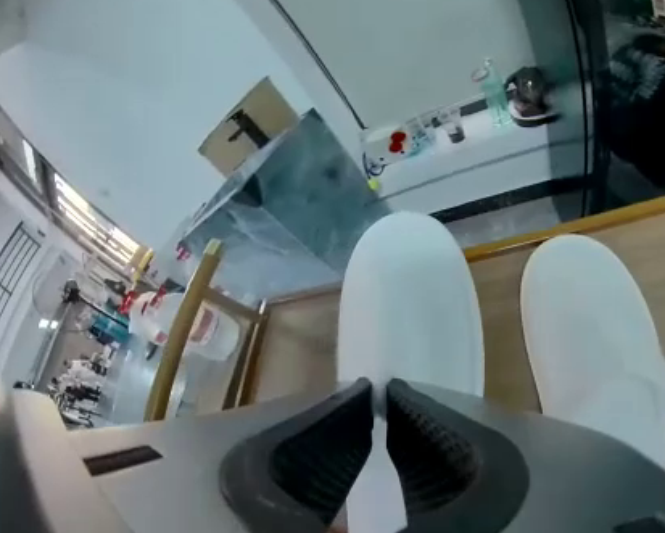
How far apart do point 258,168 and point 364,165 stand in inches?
23.93

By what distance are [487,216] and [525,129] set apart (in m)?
0.456

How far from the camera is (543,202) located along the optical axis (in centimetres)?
83.4

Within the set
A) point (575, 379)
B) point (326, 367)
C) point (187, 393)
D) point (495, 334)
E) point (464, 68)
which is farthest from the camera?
point (187, 393)

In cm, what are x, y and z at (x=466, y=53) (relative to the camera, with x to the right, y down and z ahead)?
(48.5, -84.5, 66.7)

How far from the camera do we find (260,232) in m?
0.691

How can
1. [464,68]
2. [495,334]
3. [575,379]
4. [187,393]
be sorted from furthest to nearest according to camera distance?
1. [187,393]
2. [464,68]
3. [495,334]
4. [575,379]

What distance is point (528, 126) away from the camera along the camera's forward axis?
64.5 centimetres

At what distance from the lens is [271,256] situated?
0.782 m

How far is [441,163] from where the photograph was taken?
90.7 cm

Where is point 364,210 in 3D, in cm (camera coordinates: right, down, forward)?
(13.1, -23.6, 99.1)

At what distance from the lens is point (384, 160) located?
1051 millimetres

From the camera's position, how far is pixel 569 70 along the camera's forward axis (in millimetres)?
288

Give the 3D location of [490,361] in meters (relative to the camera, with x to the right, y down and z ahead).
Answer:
(0.134, 0.085, 0.175)

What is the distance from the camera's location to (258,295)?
42.43 inches

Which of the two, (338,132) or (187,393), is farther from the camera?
(187,393)

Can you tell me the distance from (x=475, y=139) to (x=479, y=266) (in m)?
0.876

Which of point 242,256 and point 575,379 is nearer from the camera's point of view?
point 575,379

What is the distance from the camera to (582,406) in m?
0.104

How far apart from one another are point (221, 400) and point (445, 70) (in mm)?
1945

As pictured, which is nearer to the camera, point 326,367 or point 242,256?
point 326,367

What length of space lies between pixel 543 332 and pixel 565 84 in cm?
67.3

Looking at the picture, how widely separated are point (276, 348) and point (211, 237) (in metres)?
0.552
